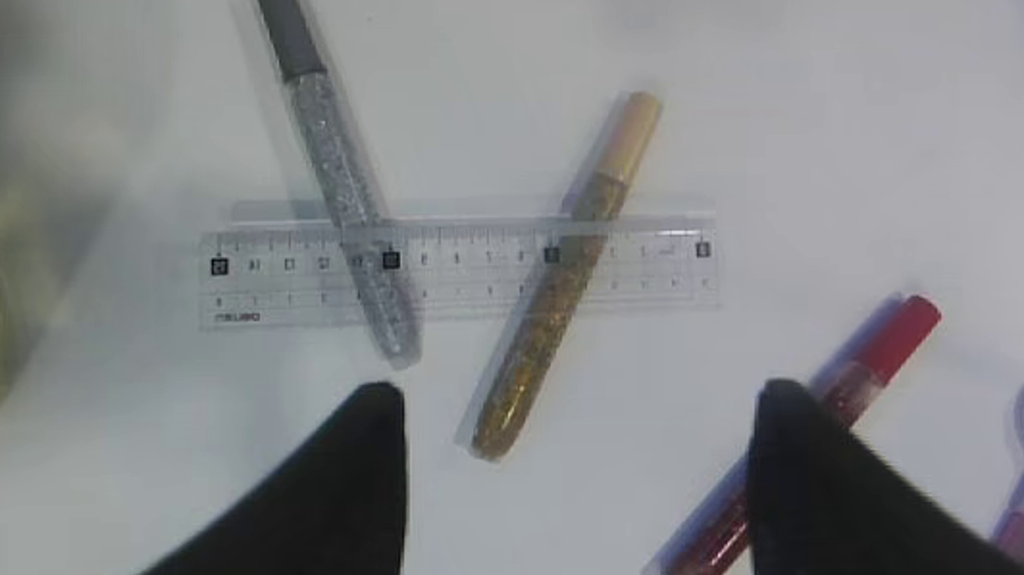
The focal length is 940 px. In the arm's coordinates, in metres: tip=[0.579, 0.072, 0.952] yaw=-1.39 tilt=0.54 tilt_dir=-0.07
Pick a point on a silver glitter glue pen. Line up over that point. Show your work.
Silver glitter glue pen: at (335, 197)
Spot straight below the gripper: (483, 383)
Error right in the picture: about -0.048 m
Error up in the picture: about 0.058 m
Picture right, in the arm's axes = (cos(yaw), sin(yaw)) = (cos(-1.39), sin(-1.39)) = (0.180, -0.984)
Picture up, in the arm's axes = (-sin(yaw), cos(yaw)) = (0.984, 0.180)
Move = error right * picture right + error up * picture up = -0.048 * (0.180, -0.984) + 0.058 * (0.984, 0.180) = (0.048, 0.058) m
New position = tip + move = (0.579, 0.072) + (0.048, 0.058) = (0.627, 0.130) m
Distance to move = sqrt(0.048^2 + 0.058^2) = 0.075 m
Already lined up (within 0.02 m)? 0.075 >= 0.02, so no
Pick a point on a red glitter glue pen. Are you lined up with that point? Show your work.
Red glitter glue pen: at (720, 543)
Spot straight below the gripper: (483, 383)
Error right in the picture: about 0.076 m
Error up in the picture: about -0.048 m
Picture right, in the arm's axes = (cos(yaw), sin(yaw)) = (cos(-1.39), sin(-1.39)) = (0.180, -0.984)
Picture up, in the arm's axes = (-sin(yaw), cos(yaw)) = (0.984, 0.180)
Move = error right * picture right + error up * picture up = 0.076 * (0.180, -0.984) + (-0.048) * (0.984, 0.180) = (-0.034, -0.083) m
New position = tip + move = (0.579, 0.072) + (-0.034, -0.083) = (0.545, -0.011) m
Distance to move = sqrt((-0.034)^2 + (-0.083)^2) = 0.090 m
Lined up (within 0.02 m)? 0.090 >= 0.02, so no
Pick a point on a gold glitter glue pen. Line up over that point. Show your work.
Gold glitter glue pen: at (566, 275)
Spot straight below the gripper: (483, 383)
Error right in the picture: about 0.026 m
Error up in the picture: about 0.034 m
Picture right, in the arm's axes = (cos(yaw), sin(yaw)) = (cos(-1.39), sin(-1.39)) = (0.180, -0.984)
Picture up, in the arm's axes = (-sin(yaw), cos(yaw)) = (0.984, 0.180)
Move = error right * picture right + error up * picture up = 0.026 * (0.180, -0.984) + 0.034 * (0.984, 0.180) = (0.038, -0.019) m
New position = tip + move = (0.579, 0.072) + (0.038, -0.019) = (0.617, 0.053) m
Distance to move = sqrt(0.038^2 + (-0.019)^2) = 0.042 m
Already lined up (within 0.02 m)? 0.042 >= 0.02, so no
